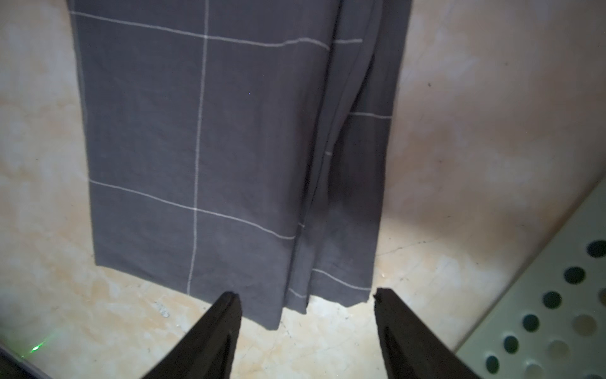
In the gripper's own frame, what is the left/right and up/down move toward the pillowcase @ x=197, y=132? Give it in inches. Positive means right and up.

[-2.5, 2.3]

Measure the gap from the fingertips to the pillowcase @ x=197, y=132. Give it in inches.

4.3

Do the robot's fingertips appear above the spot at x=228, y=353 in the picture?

yes

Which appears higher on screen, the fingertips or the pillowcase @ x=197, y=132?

the pillowcase @ x=197, y=132

